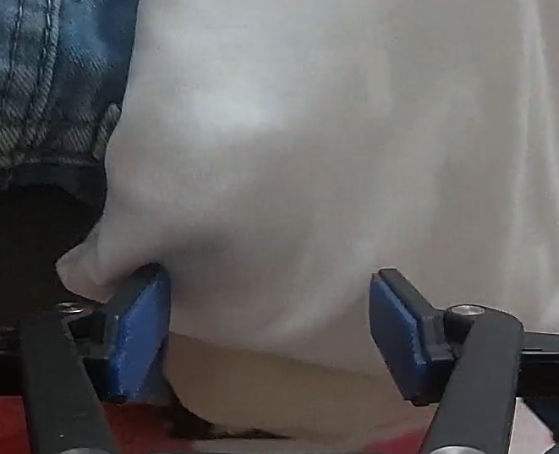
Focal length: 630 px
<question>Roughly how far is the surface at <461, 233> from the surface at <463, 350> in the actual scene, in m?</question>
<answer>approximately 0.074 metres</answer>
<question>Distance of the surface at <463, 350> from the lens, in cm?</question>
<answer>approximately 9.2 centimetres</answer>
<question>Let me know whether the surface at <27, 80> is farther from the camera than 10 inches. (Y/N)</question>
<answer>N</answer>
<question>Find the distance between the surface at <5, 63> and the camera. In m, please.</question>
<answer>approximately 0.114 metres</answer>
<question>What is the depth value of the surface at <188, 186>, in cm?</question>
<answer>approximately 12.1 centimetres</answer>
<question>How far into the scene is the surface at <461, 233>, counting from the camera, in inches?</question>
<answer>approximately 6.4 inches</answer>
